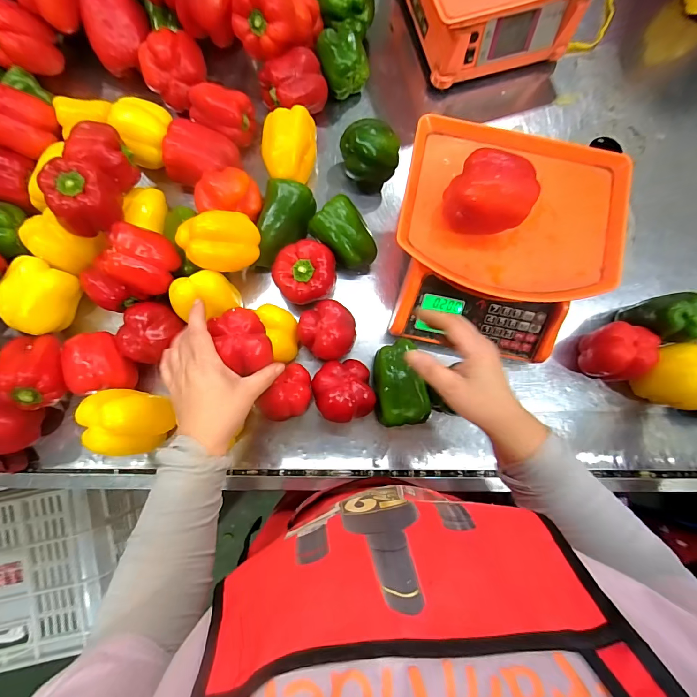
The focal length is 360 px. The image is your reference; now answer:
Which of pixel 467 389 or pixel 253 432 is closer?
pixel 467 389

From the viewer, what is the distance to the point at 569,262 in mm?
462

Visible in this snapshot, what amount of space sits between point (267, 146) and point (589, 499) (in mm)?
586

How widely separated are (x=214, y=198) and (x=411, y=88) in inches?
16.32

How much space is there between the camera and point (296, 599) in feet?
0.662

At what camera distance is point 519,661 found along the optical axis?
0.583 feet

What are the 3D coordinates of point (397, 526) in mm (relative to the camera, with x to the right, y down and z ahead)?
(34, 126, 247)

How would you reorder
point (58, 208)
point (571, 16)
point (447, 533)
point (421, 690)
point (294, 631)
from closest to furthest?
point (421, 690), point (294, 631), point (447, 533), point (58, 208), point (571, 16)

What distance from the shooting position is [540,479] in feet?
1.082

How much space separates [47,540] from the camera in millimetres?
692

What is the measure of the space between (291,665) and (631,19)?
1.152 metres

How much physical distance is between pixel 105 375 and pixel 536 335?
59.3 cm

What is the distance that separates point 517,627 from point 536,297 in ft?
1.212

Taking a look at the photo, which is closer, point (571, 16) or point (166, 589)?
point (166, 589)

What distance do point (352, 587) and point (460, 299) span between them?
397 mm

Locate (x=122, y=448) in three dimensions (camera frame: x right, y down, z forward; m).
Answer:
(-0.277, 0.123, 0.423)

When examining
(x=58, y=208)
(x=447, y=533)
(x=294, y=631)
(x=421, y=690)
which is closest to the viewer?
(x=421, y=690)

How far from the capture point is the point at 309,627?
0.188 meters

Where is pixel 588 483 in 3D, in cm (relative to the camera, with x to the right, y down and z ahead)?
(22.4, 12.7, 33.4)

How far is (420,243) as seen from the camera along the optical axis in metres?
0.457

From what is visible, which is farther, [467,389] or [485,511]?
[467,389]

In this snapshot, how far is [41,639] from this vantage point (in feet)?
2.144

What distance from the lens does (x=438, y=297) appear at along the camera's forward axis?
1.663 feet
